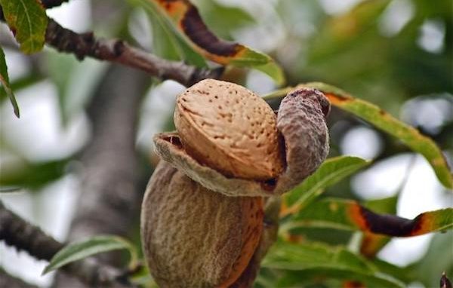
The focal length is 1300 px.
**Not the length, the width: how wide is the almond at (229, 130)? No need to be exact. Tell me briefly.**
2cm

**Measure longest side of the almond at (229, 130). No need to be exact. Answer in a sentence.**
I make the almond at (229, 130) about 3cm.

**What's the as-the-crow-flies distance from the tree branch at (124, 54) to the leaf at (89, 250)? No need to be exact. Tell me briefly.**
~6cm

